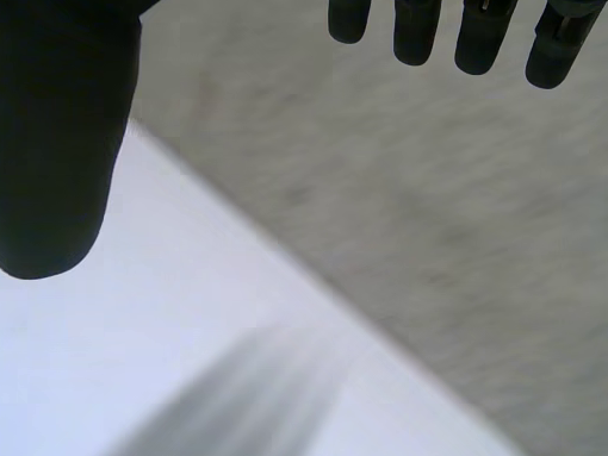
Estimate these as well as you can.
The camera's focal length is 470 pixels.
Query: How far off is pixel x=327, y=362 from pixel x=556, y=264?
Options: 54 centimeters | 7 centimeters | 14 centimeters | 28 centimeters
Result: 28 centimeters
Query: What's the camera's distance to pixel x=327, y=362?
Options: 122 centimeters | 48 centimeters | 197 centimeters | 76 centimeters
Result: 48 centimeters
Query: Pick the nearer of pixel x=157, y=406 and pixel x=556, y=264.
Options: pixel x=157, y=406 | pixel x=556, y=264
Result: pixel x=157, y=406
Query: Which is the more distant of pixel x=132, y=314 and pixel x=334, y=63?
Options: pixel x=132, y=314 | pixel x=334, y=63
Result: pixel x=334, y=63
